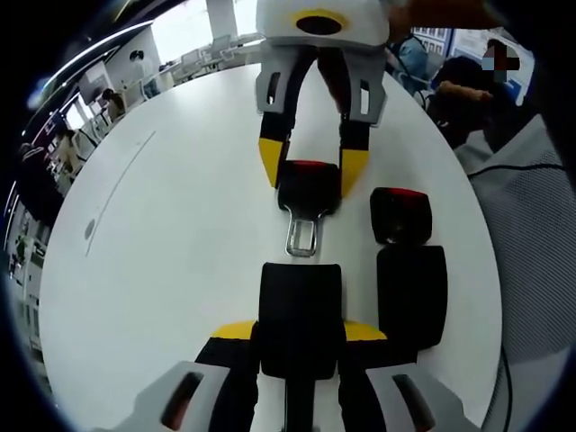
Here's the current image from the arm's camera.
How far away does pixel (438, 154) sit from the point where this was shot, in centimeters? 20.7 centimeters
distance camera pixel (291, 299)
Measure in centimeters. 10.6 centimeters
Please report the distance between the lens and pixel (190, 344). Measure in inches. 4.7 inches
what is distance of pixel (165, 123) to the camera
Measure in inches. 11.2 inches
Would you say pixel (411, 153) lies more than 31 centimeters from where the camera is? No
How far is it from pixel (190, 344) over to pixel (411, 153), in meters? 0.320 meters
